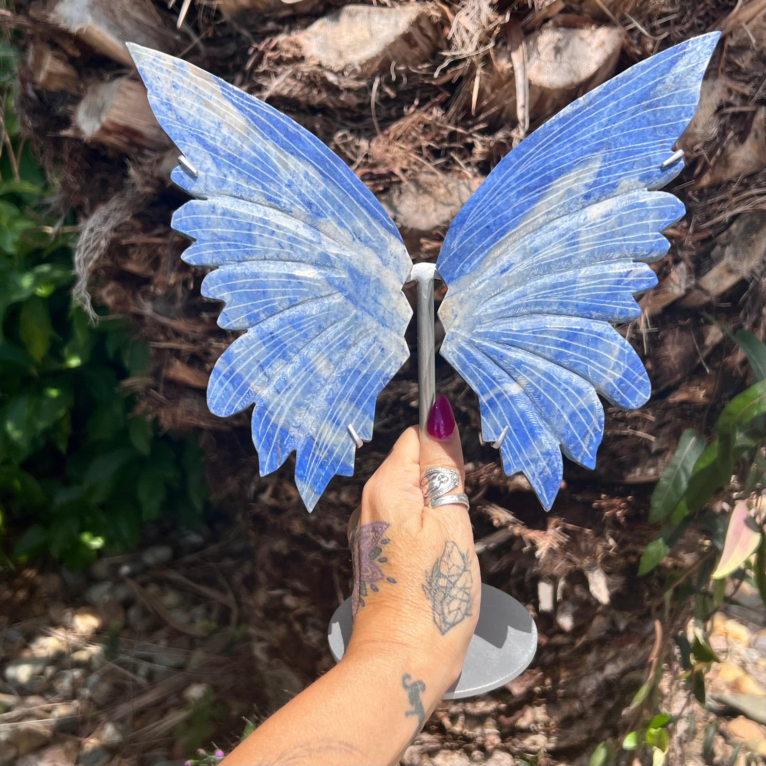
the metal stand rod depth from viewpoint ... 48.4 cm
distance camera to the oval metal base ... 51.6 cm
more remote of the stacked silver ring near (x=442, y=488) and the spot at pixel (x=142, y=315) ... the spot at pixel (x=142, y=315)
the sodalite butterfly carving observed depth ... 46.7 cm
straight-line distance the spot at pixel (x=554, y=300) to the metal stand rod near (x=426, y=338) ... 7.1 cm
range to the spot at pixel (x=554, y=300) ... 46.5 cm
